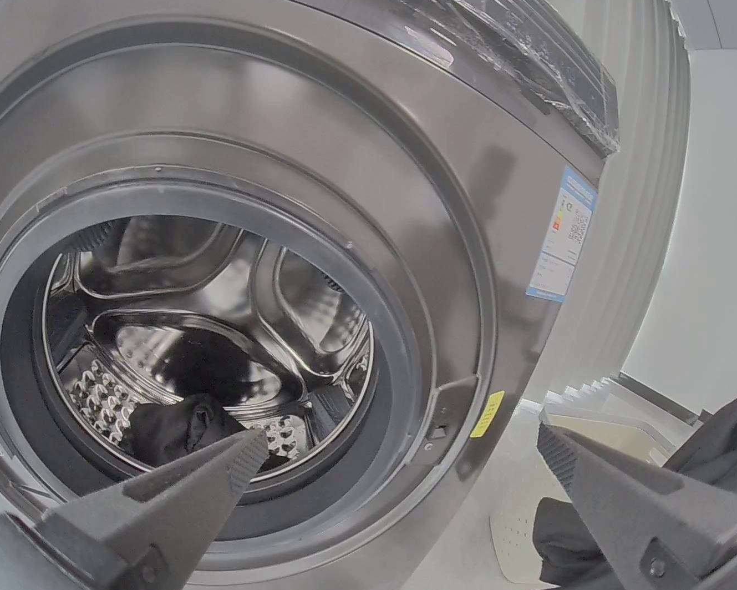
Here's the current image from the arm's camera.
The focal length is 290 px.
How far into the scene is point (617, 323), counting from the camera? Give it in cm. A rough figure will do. around 134 centimetres
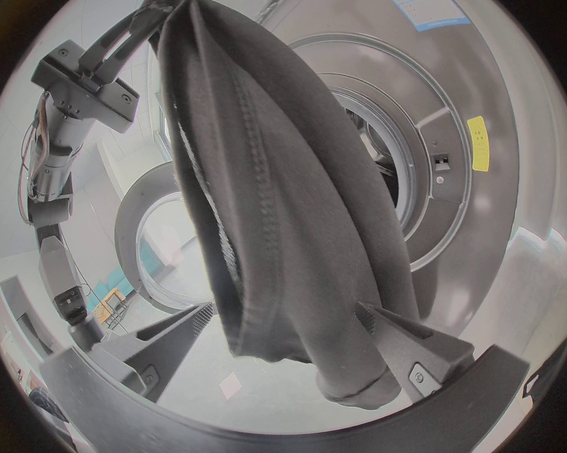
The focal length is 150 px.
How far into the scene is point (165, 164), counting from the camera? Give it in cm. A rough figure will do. around 30 centimetres
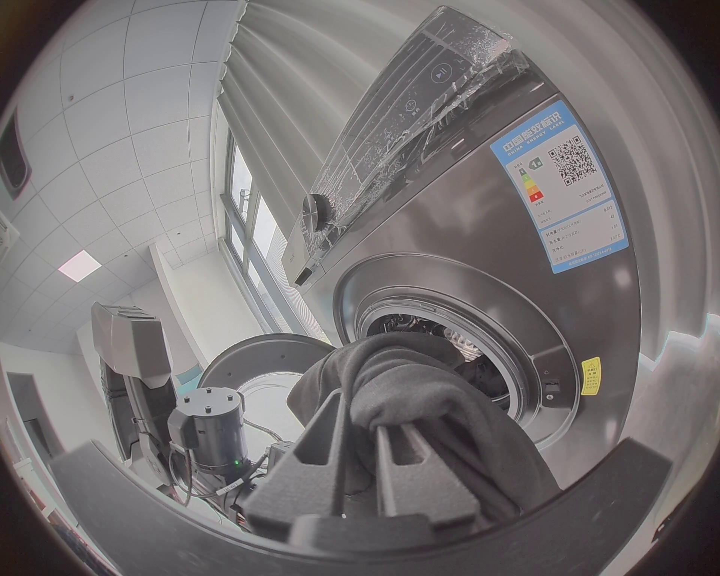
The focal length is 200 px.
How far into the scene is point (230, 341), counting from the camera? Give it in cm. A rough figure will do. around 304 centimetres
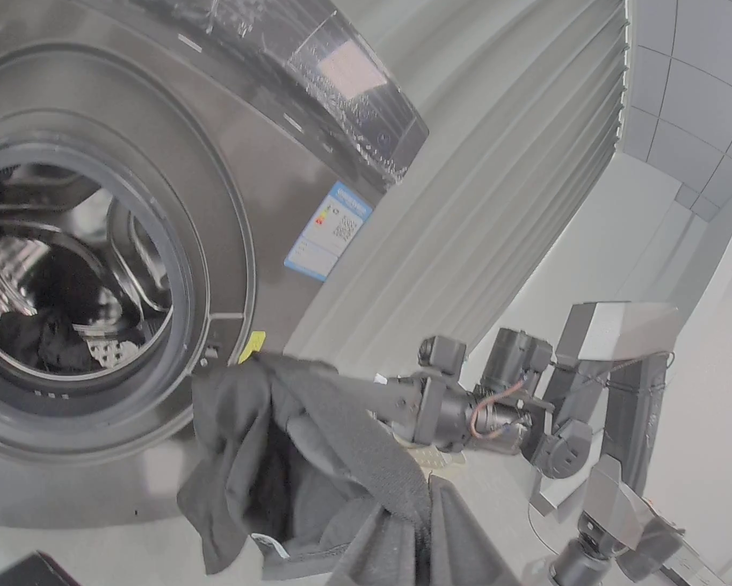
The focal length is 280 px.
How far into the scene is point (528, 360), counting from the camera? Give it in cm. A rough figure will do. around 22 centimetres
